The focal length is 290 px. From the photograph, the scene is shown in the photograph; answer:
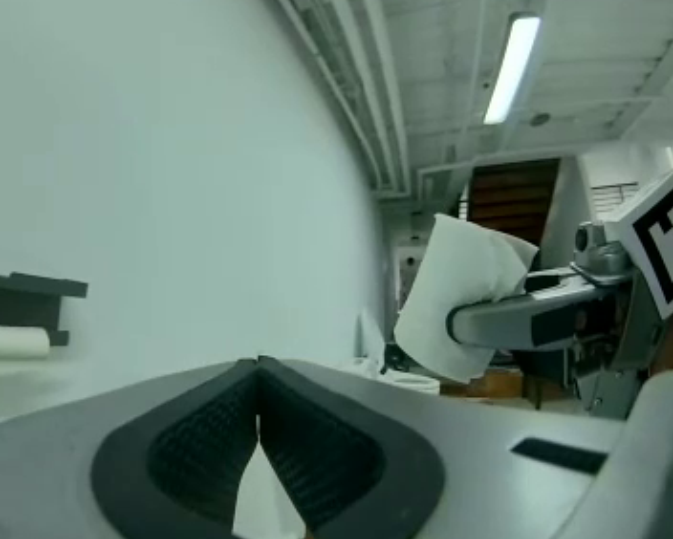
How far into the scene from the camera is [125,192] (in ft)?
1.425

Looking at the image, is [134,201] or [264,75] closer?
[134,201]

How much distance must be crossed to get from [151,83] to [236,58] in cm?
49.5

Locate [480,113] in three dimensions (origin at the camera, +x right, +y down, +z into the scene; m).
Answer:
(1.643, -1.571, 2.850)

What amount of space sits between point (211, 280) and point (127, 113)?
461 mm

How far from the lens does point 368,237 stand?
346.6cm

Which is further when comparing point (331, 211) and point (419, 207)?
point (419, 207)

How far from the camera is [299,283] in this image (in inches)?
52.34

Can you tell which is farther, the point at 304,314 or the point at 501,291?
the point at 304,314

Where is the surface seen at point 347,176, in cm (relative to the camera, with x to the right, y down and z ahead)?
(11.6, -80.9, 251.0)

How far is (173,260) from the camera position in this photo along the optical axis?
1.875 feet

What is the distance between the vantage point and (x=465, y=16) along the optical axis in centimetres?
163.8

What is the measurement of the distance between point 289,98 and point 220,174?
83.0 centimetres

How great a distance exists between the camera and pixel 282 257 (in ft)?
3.807

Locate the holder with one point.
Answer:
(14,293)

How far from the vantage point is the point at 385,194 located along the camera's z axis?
14.007ft

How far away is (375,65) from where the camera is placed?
1.733 metres

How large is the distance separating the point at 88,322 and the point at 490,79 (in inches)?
128.02
